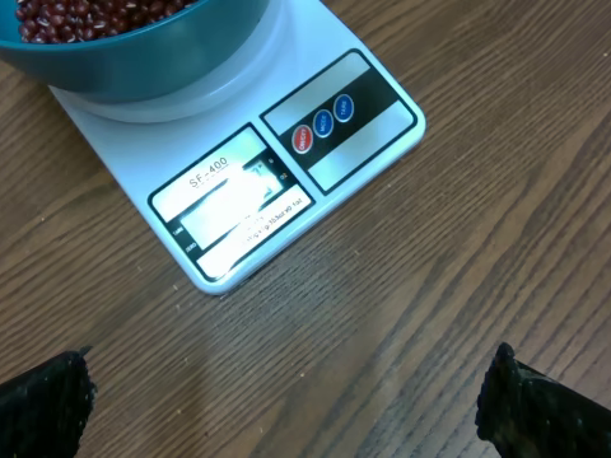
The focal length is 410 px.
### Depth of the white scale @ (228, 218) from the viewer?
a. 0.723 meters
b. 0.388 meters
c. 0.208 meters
c

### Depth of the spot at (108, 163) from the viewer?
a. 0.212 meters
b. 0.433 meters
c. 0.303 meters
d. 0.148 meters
a

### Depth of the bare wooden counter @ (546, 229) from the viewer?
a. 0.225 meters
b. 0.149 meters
a

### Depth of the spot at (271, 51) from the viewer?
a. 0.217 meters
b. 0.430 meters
a

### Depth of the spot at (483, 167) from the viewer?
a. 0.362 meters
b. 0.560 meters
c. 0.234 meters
c

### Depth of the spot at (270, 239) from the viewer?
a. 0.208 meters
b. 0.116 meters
a

